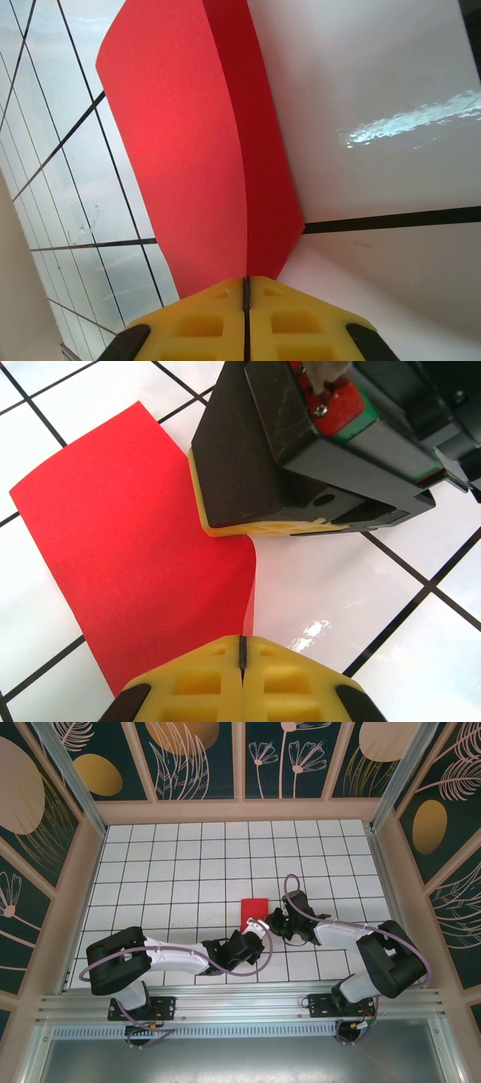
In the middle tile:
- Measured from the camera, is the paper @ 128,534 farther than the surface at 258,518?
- yes
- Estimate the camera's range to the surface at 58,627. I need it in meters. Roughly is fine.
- 0.16 m
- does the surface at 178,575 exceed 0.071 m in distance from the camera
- yes
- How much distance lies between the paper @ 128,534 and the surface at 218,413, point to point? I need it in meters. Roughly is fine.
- 0.10 m
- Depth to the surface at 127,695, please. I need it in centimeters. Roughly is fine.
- 6 cm
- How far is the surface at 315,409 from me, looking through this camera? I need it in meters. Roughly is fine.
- 0.05 m
